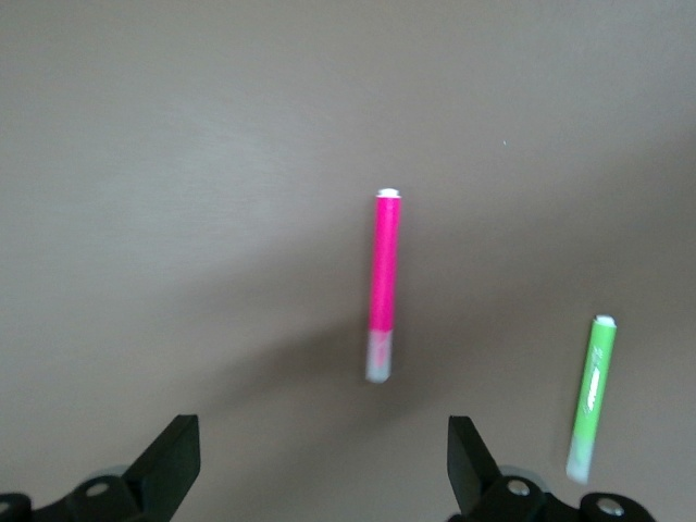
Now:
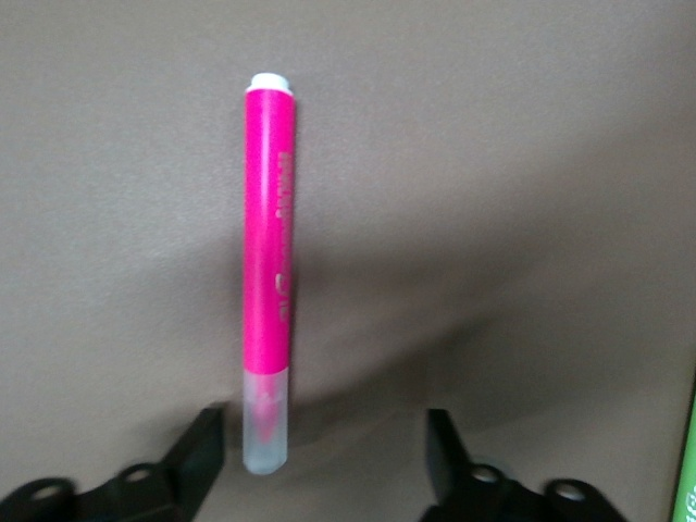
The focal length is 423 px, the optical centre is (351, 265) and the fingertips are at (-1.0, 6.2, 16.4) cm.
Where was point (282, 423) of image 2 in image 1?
[388, 358]
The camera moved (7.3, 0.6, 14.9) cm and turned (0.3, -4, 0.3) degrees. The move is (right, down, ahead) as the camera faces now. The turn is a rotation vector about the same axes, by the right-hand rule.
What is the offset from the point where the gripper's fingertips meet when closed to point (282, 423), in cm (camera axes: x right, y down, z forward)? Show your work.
Same point in image 1: (388, 358)
Lens distortion: small
With the camera's turn undone = (388, 358) rotated by (-0.3, 4, -0.3) degrees = (419, 361)
Disparity in x = 419 - 282 = 137 px
Pixels from centre = 419 - 351 = 68 px
Depth = (focal length * move right - pixels from centre * move ahead) / disparity = (423 * 7.3 - 68 * 14.9) / 137 = (3087.9 - 1013.2) / 137 = 2074.7 / 137 = 15.1 cm
Right of the camera = (x - centre x) * depth / focal length = (282 - 351) * 15.1 / 423 = -2.5 cm
Down from the camera = (y - centre y) * depth / focal length = (423 - 265) * 15.1 / 423 = 5.6 cm
From the fingertips = (right, down, depth) - fingertips = (-2.5, 5.6, 15.1) - (-1.0, 6.2, 16.4) = (-1.5, -0.6, -1.3) cm
Between the fingers? yes
